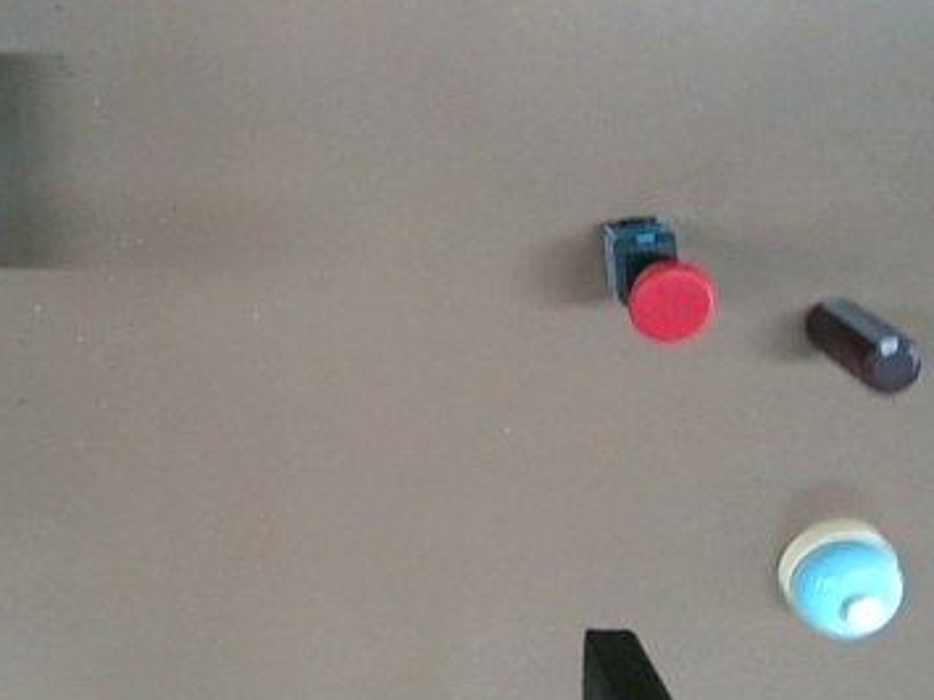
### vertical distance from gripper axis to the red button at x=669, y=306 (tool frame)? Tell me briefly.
Estimate: 2.1 centimeters up.

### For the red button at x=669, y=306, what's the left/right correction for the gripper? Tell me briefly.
Close to 15.1 centimeters to the right.

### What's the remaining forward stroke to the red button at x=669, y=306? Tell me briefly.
29.4 centimeters in the pointing direction.

